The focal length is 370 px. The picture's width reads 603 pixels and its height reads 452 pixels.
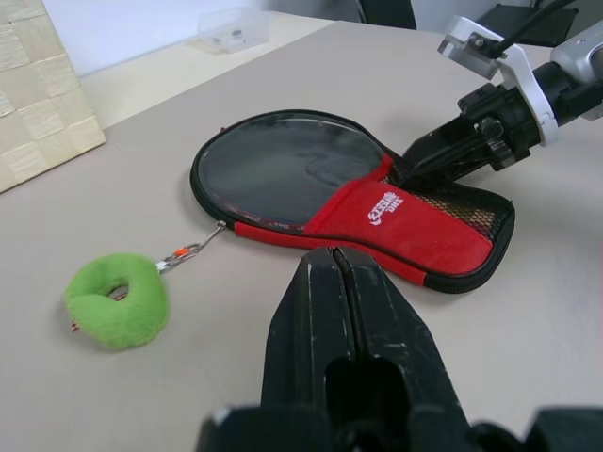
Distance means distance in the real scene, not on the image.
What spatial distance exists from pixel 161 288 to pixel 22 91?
0.25 m

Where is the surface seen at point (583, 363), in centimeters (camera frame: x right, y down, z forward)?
(15.6, 7.4, 20.0)

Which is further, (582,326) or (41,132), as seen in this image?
(41,132)

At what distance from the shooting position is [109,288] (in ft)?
0.79

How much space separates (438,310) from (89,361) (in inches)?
8.25

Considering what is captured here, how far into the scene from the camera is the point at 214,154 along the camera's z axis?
1.144 feet

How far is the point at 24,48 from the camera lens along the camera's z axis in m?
0.32

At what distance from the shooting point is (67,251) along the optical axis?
28.1 centimetres

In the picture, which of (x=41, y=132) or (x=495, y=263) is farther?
(x=41, y=132)

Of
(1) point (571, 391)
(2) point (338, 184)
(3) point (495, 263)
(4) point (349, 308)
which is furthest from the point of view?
(2) point (338, 184)

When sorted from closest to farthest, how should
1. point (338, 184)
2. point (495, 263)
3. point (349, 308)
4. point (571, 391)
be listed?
1. point (349, 308)
2. point (571, 391)
3. point (495, 263)
4. point (338, 184)

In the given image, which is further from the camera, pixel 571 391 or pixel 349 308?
pixel 571 391

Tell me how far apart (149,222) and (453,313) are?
9.32 inches

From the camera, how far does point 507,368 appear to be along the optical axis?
200 millimetres

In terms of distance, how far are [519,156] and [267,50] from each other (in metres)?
0.50

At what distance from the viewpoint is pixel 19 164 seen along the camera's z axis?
34.7 centimetres

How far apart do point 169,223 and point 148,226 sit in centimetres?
1.7

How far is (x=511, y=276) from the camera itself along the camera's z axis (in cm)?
24.3

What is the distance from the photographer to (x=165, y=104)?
1.589 ft

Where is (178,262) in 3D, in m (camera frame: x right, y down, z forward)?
(-0.087, 0.024, 0.266)

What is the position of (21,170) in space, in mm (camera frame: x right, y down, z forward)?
(-266, -56, 349)

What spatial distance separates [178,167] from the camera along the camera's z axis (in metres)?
0.36

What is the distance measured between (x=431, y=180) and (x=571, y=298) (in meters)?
0.12
